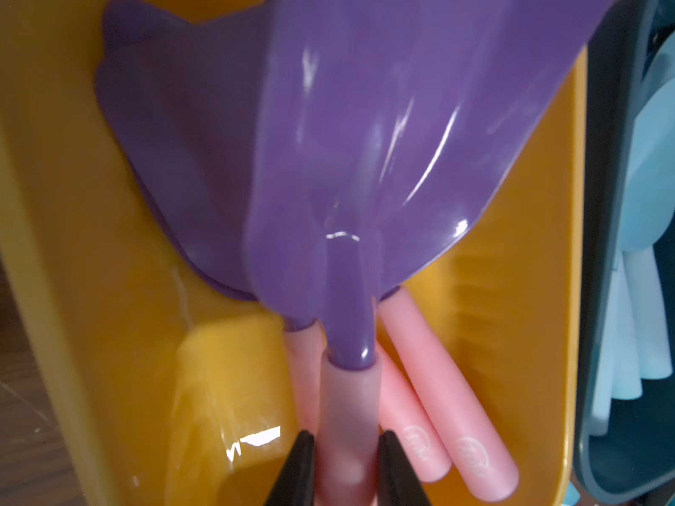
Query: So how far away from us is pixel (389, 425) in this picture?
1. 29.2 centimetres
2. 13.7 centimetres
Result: 2. 13.7 centimetres
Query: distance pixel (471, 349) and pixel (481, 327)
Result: 1.7 centimetres
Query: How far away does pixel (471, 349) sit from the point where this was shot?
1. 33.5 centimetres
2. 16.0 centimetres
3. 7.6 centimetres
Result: 2. 16.0 centimetres
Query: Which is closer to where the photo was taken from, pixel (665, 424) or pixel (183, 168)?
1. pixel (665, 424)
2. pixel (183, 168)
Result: 2. pixel (183, 168)
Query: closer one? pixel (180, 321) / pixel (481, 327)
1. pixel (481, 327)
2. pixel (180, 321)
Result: 2. pixel (180, 321)
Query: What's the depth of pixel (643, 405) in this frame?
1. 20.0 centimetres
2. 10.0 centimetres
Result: 1. 20.0 centimetres
